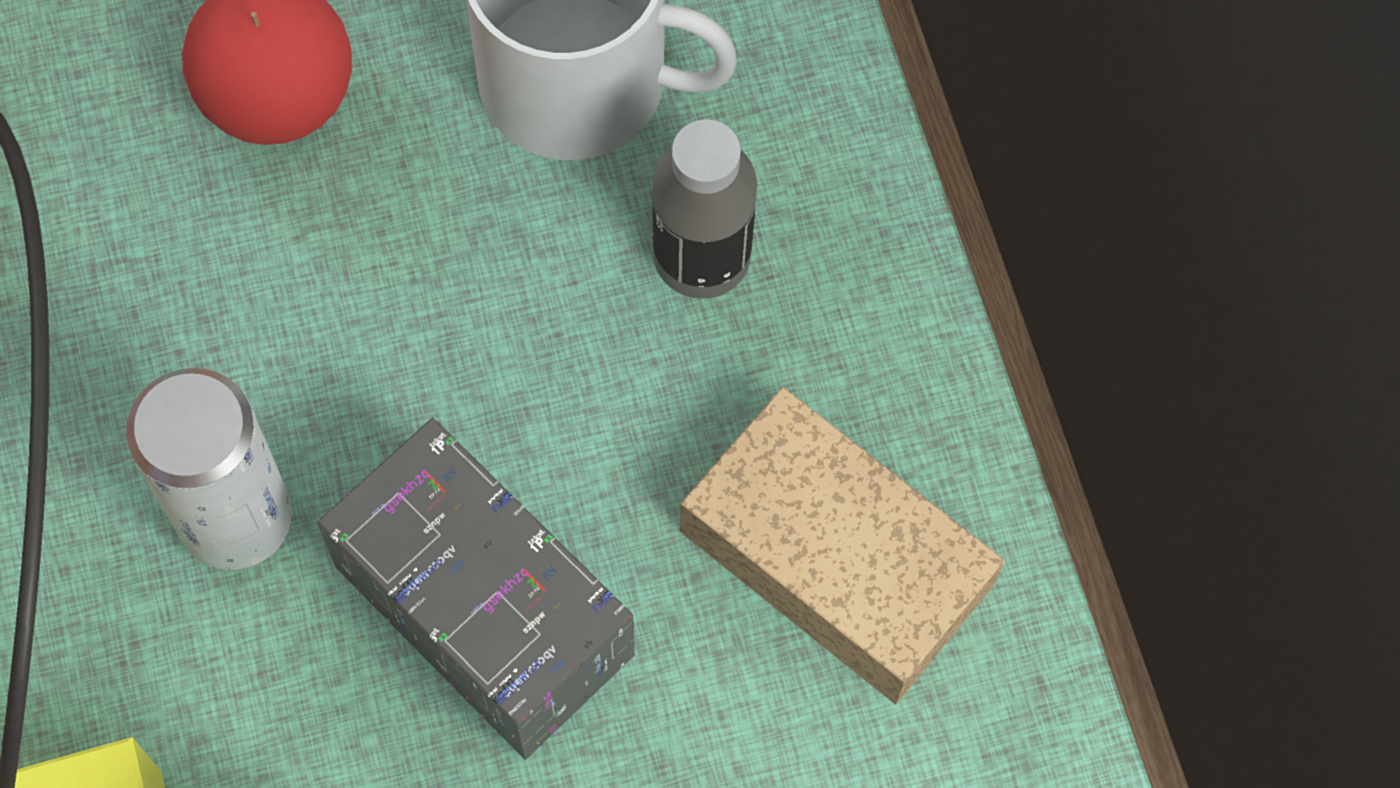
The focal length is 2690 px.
Prompt: I'd like the distance from the camera to the box at pixel (839,544).
Response: 3.9 feet

Prompt: Please tell me the depth of the bottle at pixel (703,211) as seen from the camera.
Response: 3.9 feet

Prompt: Give me the depth of the mug at pixel (588,83).
Response: 4.0 feet

